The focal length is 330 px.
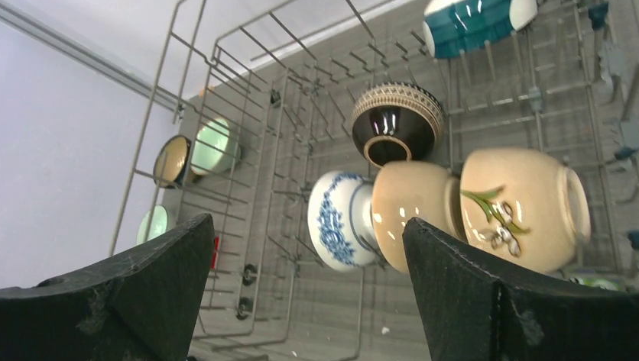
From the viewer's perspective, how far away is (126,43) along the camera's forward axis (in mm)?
736

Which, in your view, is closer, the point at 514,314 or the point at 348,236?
the point at 514,314

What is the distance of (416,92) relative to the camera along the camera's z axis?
1.181 ft

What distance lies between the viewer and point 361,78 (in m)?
0.556

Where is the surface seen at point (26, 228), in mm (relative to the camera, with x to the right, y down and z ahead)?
(-588, 97, 646)

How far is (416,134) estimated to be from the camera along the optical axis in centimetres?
35.8

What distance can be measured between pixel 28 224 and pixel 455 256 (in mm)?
839

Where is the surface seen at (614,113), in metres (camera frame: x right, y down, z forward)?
(0.302, -0.069, 0.340)

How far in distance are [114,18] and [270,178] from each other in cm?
47.5

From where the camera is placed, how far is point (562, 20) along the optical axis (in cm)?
39.1

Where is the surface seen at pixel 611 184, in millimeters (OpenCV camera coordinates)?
(285, 4, 324)

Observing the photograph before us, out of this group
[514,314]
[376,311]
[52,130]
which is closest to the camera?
[514,314]

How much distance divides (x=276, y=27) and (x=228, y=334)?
1.872ft

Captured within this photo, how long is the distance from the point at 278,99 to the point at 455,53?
1.170ft

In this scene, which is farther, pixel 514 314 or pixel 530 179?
pixel 530 179

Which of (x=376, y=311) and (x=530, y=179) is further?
(x=376, y=311)

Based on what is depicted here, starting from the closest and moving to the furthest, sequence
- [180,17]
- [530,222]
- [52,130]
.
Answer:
1. [530,222]
2. [180,17]
3. [52,130]

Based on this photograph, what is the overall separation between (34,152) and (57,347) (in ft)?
2.715

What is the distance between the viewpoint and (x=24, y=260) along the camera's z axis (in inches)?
25.05

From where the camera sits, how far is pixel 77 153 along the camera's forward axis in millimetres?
739

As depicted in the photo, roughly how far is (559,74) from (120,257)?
1.524ft

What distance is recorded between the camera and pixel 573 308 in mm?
53

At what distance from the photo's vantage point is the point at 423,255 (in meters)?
0.123
